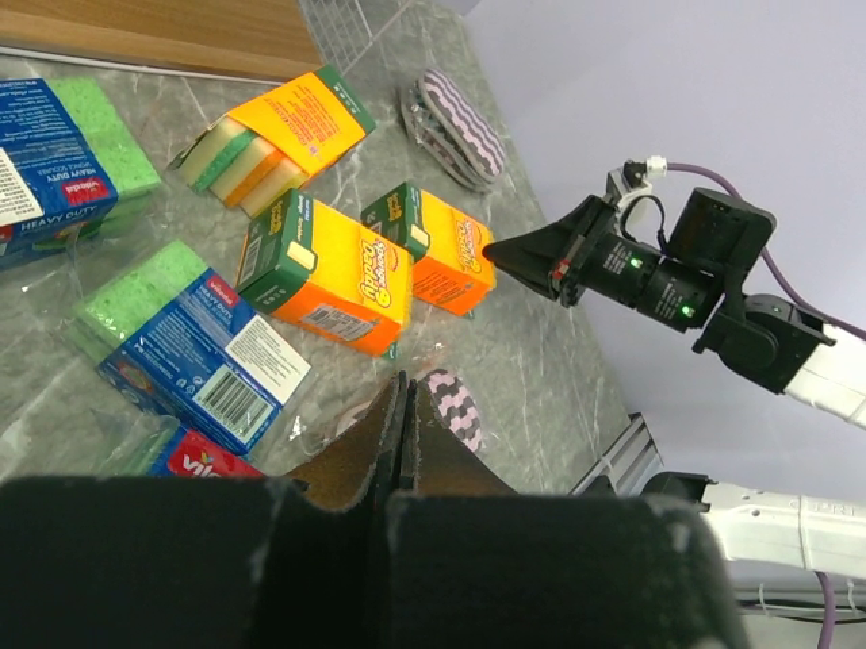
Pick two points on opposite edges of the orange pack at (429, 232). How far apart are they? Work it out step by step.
True span ≈ 14.3 cm
Endpoints: (398, 188), (479, 301)
Apparent span = √((479 − 398)² + (301 − 188)²) = 139 px
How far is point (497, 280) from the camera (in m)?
0.670
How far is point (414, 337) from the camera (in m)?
0.526
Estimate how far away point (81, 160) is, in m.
0.282
